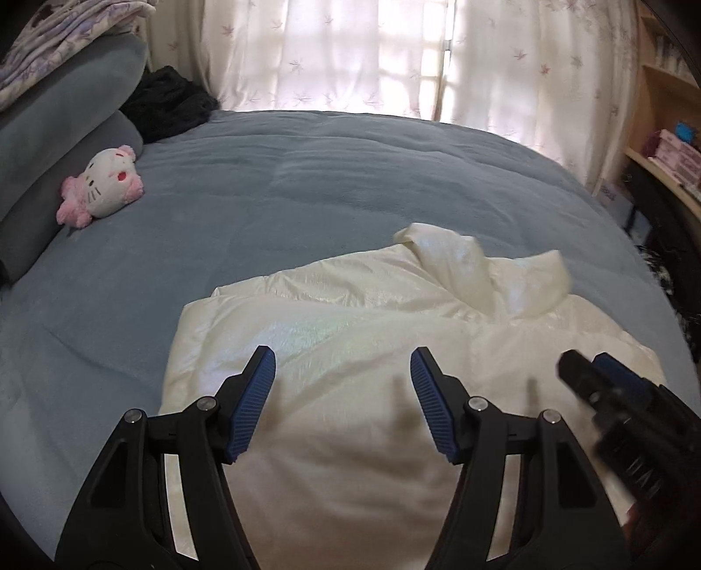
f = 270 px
1. Tell me the distance between the camera and the blue bed cover at (307, 184).
49.4 cm or so.
2. At what distance from the camera does the dark garment at (167, 103) appear?
It's about 79.1 cm away.
3. Along the viewing direction, how far away is the point at (256, 105)?
Approximately 111.3 cm.
4. Which has the larger distance to the camera, the shiny cream-white puffy jacket at (351, 333) or the point at (286, 247)?
The farther one is the point at (286, 247).
5. Where along the depth axis is the point at (437, 273), counting from the camera?
It's about 25.7 cm away.
6. Looking at this photo, what's the depth of the point at (168, 247)?
It's about 35.7 cm away.
7. Give an estimate of the distance between the point at (300, 320) and the point at (286, 247).
roughly 18.8 cm
8. Report the depth value at the point at (300, 320).
20.4 cm from the camera.
